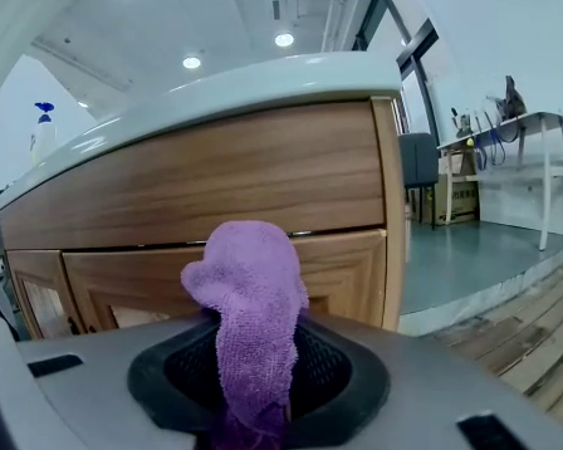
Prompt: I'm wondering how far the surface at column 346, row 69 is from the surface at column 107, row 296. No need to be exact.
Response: Approximately 26 centimetres.

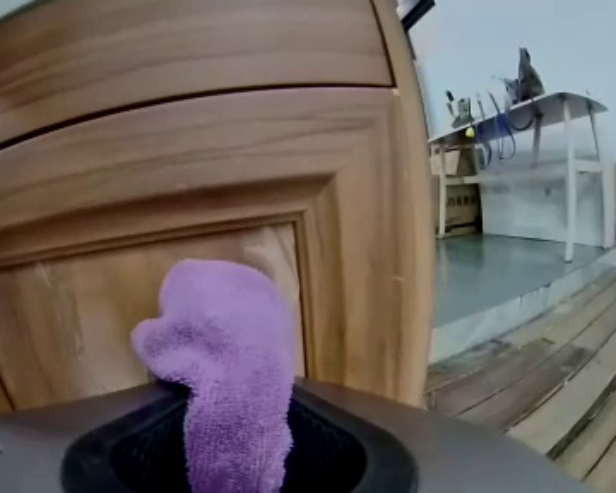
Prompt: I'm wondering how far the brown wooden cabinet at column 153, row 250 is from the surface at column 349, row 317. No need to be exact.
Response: Approximately 9 centimetres.

